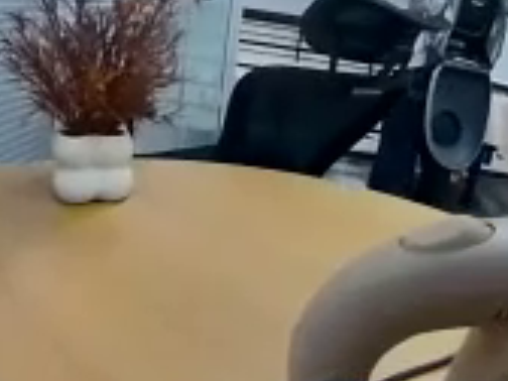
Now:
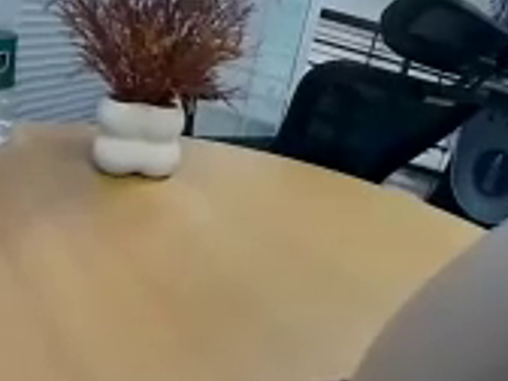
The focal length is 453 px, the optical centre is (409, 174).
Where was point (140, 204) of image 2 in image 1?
[106, 227]
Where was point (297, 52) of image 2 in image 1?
[225, 55]
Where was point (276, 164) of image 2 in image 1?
[223, 172]
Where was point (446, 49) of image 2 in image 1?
[366, 44]
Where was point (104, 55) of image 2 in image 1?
[52, 97]
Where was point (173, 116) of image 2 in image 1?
[122, 143]
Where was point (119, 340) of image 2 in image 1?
[116, 342]
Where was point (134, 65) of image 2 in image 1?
[81, 101]
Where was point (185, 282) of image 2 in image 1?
[162, 287]
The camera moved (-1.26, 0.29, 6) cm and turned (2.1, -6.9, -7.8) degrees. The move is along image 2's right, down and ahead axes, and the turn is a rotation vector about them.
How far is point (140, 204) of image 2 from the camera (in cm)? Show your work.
Same point in image 1: (106, 227)
Lens distortion: too large to triangulate
Depth by eye ≈ 40.2 cm
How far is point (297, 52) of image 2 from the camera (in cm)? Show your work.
Same point in image 1: (225, 55)
Lens distortion: too large to triangulate
Depth by eye ≈ 289.3 cm
